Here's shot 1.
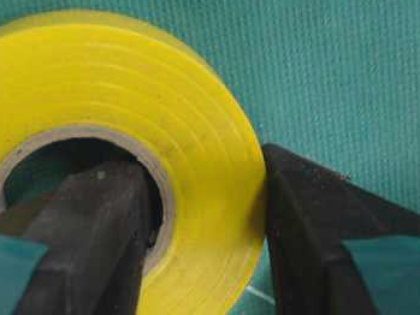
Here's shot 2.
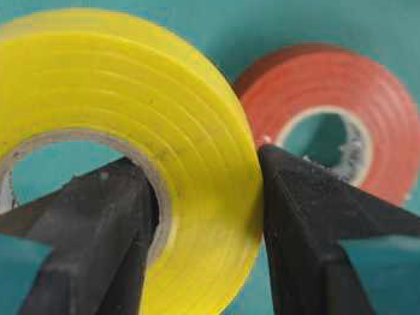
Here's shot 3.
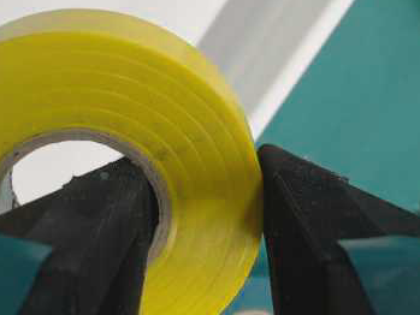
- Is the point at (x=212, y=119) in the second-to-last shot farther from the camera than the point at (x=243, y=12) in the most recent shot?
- No
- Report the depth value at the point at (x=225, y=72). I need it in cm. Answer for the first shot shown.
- 15.7 centimeters
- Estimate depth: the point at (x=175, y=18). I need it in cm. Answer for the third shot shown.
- 36.0 centimeters
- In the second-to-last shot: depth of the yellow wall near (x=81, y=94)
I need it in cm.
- 13.6 centimeters
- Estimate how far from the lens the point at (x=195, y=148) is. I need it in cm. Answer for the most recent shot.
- 14.3 centimeters
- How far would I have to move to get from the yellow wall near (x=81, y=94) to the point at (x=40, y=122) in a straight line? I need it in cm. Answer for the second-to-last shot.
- 0.9 centimeters
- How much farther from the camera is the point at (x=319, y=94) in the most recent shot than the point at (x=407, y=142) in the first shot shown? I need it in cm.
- 20.3 centimeters
